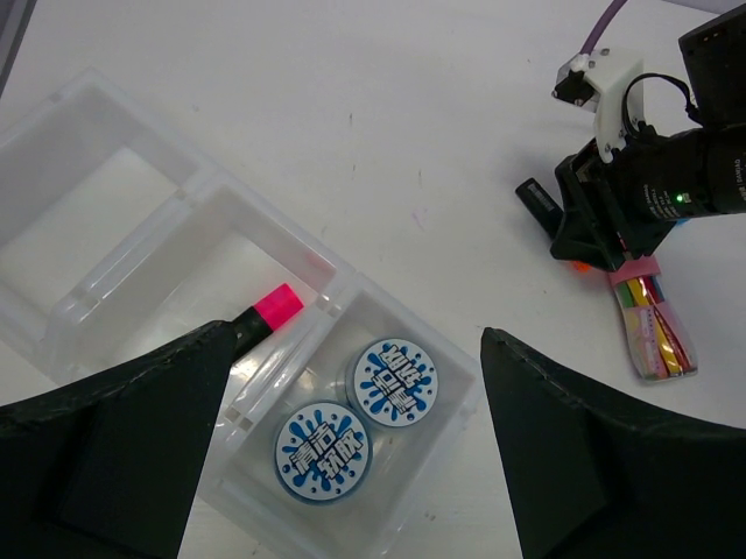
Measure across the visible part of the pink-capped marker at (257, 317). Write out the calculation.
True span ≈ 2.6 cm
Endpoints: (250, 307), (271, 334)
Span in pixels = √((271 - 250)² + (334 - 307)²) = 34 px
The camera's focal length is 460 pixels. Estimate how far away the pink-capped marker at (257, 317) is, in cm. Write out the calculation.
Depth = focal length · true span / span in pixels = 460 · 2.6 / 34 = 35.2 cm
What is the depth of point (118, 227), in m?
0.368
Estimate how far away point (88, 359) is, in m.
0.308
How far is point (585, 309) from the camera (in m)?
0.433
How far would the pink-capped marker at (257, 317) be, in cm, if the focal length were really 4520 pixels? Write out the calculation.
Depth = focal length · true span / span in pixels = 4520 · 2.6 / 34 = 345.6 cm
